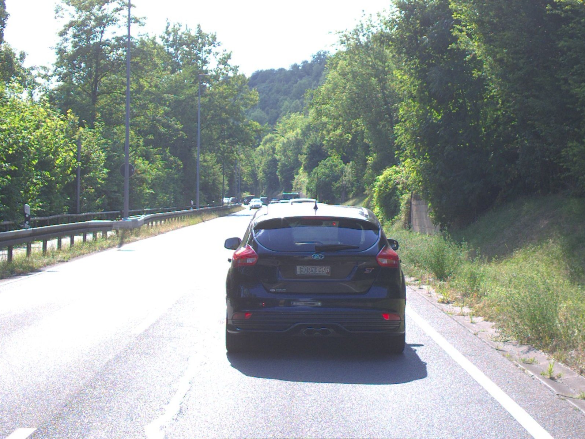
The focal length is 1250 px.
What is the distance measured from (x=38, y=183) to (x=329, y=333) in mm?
33635

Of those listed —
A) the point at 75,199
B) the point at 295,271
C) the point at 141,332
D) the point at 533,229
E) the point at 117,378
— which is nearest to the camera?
the point at 117,378

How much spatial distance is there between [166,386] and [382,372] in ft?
6.85

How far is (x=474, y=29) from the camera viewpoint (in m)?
32.8

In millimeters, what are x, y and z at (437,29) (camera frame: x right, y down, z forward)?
(4016, -5221, 34637)

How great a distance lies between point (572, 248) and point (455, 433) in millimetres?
13960

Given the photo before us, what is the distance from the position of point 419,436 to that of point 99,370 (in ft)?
12.8

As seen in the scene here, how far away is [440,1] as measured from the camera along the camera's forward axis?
1315 inches

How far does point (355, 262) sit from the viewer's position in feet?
38.1

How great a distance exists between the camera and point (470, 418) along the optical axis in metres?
8.84

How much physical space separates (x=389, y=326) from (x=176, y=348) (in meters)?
2.44

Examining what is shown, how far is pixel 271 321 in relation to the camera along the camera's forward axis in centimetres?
1159

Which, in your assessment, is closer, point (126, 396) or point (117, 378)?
point (126, 396)

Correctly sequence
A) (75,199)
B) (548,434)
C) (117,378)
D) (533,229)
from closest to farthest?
1. (548,434)
2. (117,378)
3. (533,229)
4. (75,199)

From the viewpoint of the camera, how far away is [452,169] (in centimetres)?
3474

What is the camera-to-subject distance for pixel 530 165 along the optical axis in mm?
31694

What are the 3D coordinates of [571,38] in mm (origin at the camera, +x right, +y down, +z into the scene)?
(5350, -3434, 23936)

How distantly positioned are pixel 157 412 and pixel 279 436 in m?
1.44

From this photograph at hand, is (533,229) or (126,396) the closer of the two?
(126,396)

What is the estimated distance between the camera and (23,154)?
136 feet

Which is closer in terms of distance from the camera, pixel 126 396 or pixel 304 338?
pixel 126 396

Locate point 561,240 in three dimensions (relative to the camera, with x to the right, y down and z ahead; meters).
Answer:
(5.04, 0.40, 23.41)

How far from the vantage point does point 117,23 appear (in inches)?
3017
